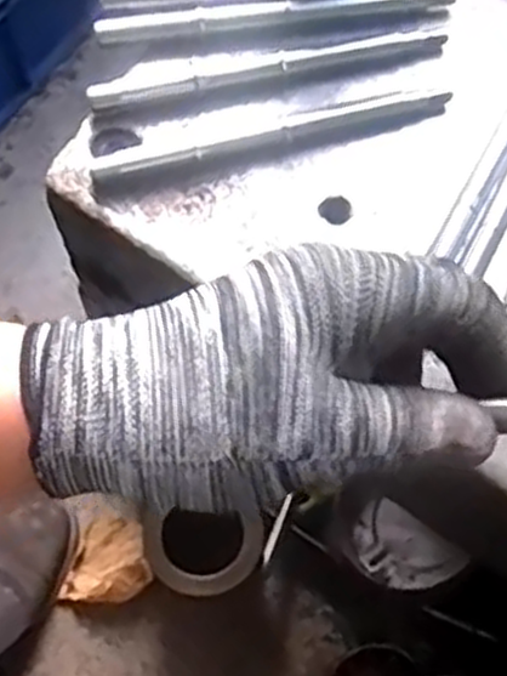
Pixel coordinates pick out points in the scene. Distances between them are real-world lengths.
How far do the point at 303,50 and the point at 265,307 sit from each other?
20.3 cm

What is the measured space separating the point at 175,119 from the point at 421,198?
0.12 meters

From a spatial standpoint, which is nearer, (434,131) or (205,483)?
(205,483)

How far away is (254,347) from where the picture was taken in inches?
10.52

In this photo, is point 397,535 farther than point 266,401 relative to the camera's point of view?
Yes

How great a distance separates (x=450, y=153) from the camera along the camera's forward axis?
1.391ft

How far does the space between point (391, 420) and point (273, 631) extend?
54.4 centimetres

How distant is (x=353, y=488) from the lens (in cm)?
77.1

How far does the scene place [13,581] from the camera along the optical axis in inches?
28.64

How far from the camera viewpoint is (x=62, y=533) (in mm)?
761

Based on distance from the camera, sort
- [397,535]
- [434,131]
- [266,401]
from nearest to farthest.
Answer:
[266,401]
[434,131]
[397,535]

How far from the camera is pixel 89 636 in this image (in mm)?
766

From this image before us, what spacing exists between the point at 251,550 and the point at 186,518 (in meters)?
0.05

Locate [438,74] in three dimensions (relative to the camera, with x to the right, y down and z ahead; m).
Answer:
(0.084, -0.119, 0.440)

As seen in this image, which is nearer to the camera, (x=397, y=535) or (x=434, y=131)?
(x=434, y=131)

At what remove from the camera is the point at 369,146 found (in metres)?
0.43

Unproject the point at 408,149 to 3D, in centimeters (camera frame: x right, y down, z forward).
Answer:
(6.9, -8.3, 42.9)

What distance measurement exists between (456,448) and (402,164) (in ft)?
0.59

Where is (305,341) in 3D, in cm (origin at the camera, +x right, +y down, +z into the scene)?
(1.5, 0.2, 27.1)

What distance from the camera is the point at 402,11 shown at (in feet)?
1.45

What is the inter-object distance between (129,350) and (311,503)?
52.4 cm

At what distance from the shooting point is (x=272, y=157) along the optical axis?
42.2cm

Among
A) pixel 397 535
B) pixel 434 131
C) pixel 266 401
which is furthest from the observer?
pixel 397 535
